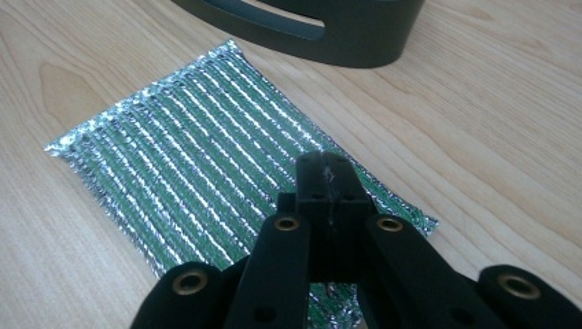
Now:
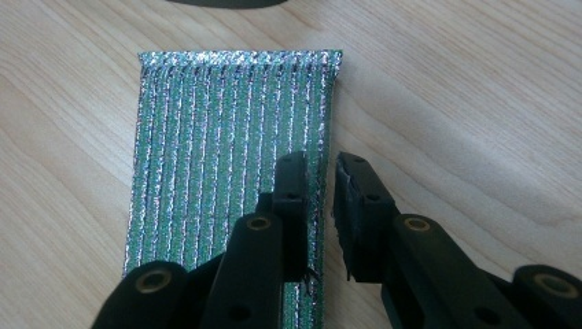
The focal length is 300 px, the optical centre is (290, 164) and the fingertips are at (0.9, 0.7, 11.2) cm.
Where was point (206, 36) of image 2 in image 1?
[304, 79]
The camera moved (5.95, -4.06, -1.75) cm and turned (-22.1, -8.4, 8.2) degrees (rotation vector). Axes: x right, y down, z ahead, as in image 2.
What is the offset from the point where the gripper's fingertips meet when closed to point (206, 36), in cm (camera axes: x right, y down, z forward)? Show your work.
Same point in image 1: (304, 79)
Lens distortion: small
With the camera's turn undone = (304, 79) rotated by (22.1, 8.4, -8.2) degrees = (332, -78)
Parallax in x = 332 - 206 = 126 px
Pixels from centre = 332 - 290 = 42 px
Depth = (focal length * move right - pixels from centre * move ahead) / parallax = (300 * 5.95 - 42 * (-1.75)) / 126 = (1785 - (-73.5)) / 126 = 1858.5 / 126 = 14.8 cm
Right of the camera = (x - centre x) * depth / focal length = (206 - 290) * 14.8 / 300 = -4.1 cm
Down from the camera = (y - centre y) * depth / focal length = (36 - 164) * 14.8 / 300 = -6.3 cm
Offset = (right, down, depth) - fingertips = (-4.1, -6.3, 14.8) - (0.9, 0.7, 11.2) = (-5.0, -7.0, 3.6) cm
Between the fingers? no
